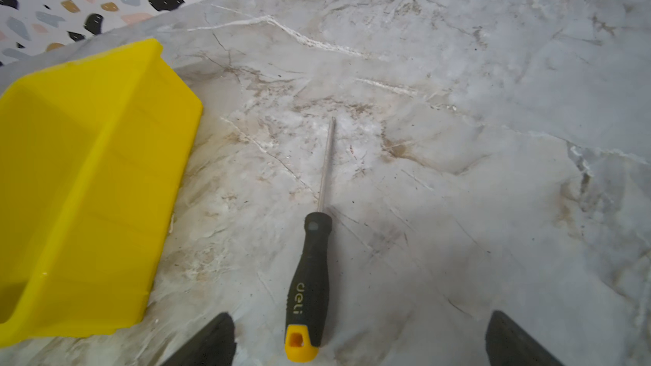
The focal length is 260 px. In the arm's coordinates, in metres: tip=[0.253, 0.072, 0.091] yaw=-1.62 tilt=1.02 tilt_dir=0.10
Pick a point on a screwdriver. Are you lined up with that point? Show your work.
Screwdriver: at (311, 276)
Going straight down, the gripper lands at: (388, 331)
Offset right in the picture ≈ -0.044 m
Offset up in the picture ≈ 0.029 m
Picture right, in the arm's axes = (cos(yaw), sin(yaw)) = (cos(-1.62), sin(-1.62)) = (-0.049, -0.999)
Picture up, in the arm's axes = (-sin(yaw), cos(yaw)) = (0.999, -0.049)
Move = offset right × picture right + offset up × picture up = -0.044 × (-0.049, -0.999) + 0.029 × (0.999, -0.049) = (0.031, 0.043) m
Goal = tip + move = (0.253, 0.072) + (0.031, 0.043) = (0.284, 0.115) m
Length of the move = √(0.031² + 0.043²) = 0.053 m
Lined up (within 0.02 m)? 0.053 ≥ 0.02, so no
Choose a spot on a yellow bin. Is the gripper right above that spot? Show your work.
Yellow bin: at (117, 172)
Going straight down, the gripper lands at: (388, 331)
Offset right in the picture ≈ -0.191 m
Offset up in the picture ≈ 0.099 m
Picture right, in the arm's axes = (cos(yaw), sin(yaw)) = (cos(-1.62), sin(-1.62)) = (-0.049, -0.999)
Picture up, in the arm's axes = (-sin(yaw), cos(yaw)) = (0.999, -0.049)
Move = offset right × picture right + offset up × picture up = -0.191 × (-0.049, -0.999) + 0.099 × (0.999, -0.049) = (0.108, 0.186) m
Goal = tip + move = (0.253, 0.072) + (0.108, 0.186) = (0.361, 0.258) m
Length of the move = √(0.108² + 0.186²) = 0.215 m
Lined up (within 0.02 m)? 0.215 ≥ 0.02, so no
